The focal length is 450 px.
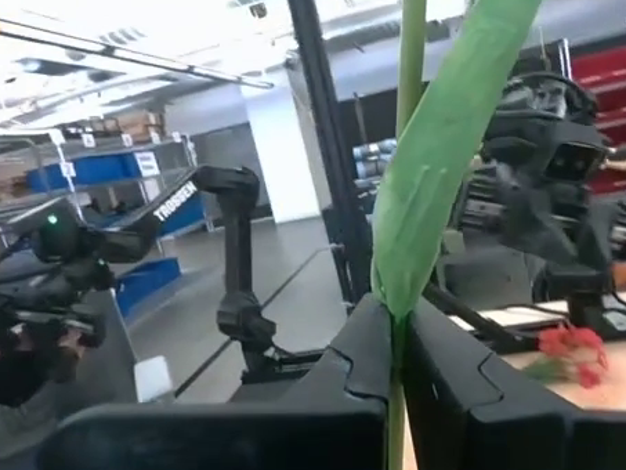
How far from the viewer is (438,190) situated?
9.0 cm

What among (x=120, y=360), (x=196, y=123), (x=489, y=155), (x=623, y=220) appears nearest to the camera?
(x=623, y=220)

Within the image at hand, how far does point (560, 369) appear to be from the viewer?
2.079ft

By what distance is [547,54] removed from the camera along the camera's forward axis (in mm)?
4128

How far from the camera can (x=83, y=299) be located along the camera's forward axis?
0.612 metres

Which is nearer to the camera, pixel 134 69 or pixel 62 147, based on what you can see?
pixel 62 147

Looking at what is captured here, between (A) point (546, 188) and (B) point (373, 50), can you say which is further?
(B) point (373, 50)

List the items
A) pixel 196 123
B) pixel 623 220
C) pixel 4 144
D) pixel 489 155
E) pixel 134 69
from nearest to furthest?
pixel 623 220 < pixel 489 155 < pixel 4 144 < pixel 134 69 < pixel 196 123

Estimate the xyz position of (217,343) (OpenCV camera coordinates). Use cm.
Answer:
(-70.8, 81.7, 346.6)

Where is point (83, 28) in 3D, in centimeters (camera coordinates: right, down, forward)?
(-192.3, -174.4, 395.7)

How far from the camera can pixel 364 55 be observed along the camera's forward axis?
5028 mm

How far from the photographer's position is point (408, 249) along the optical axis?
9.3cm

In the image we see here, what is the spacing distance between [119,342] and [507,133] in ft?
4.792

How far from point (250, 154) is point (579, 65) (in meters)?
3.560

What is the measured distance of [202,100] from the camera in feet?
17.007

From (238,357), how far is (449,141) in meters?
3.253

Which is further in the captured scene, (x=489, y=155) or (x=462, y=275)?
(x=462, y=275)

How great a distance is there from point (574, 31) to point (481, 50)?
5025mm

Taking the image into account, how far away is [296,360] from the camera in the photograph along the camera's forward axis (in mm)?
890

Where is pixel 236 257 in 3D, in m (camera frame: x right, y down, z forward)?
(-0.138, 0.042, 0.852)

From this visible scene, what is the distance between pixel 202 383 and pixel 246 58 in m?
3.747

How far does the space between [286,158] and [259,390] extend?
4825 mm

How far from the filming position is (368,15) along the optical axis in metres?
4.750
